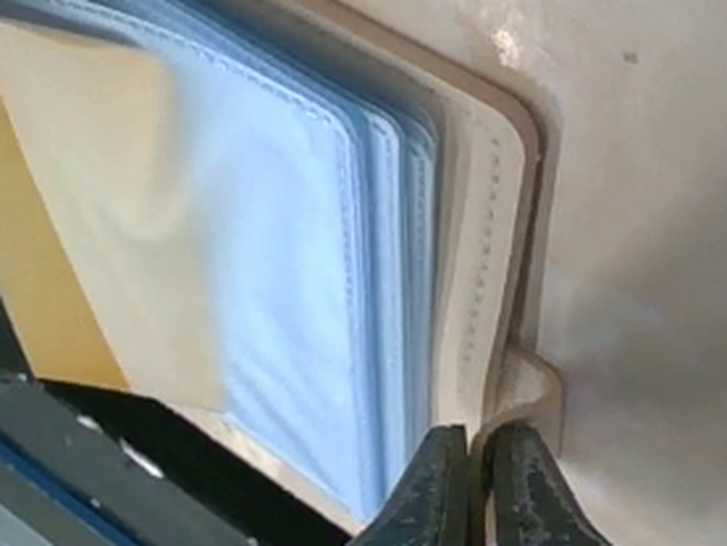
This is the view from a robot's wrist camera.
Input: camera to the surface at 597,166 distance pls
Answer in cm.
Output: That's 11.7 centimetres.
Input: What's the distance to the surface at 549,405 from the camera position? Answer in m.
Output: Approximately 0.149 metres.
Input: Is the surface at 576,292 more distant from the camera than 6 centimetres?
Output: Yes
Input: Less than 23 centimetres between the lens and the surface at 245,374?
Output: Yes
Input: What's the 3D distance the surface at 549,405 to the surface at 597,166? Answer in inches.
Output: Roughly 1.7 inches in a straight line.
